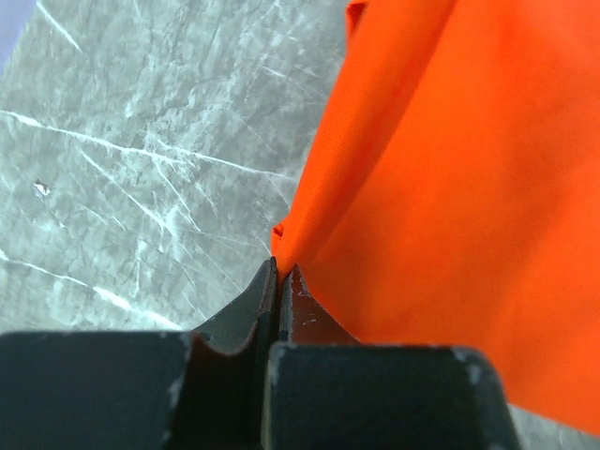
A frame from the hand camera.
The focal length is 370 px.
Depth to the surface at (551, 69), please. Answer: 17.9 centimeters
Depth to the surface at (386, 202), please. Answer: 18.6 centimeters
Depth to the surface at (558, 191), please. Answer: 17.7 centimeters
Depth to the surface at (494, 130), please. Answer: 18.4 centimeters
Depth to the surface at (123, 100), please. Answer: 25.8 centimeters
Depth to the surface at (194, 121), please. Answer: 24.3 centimeters
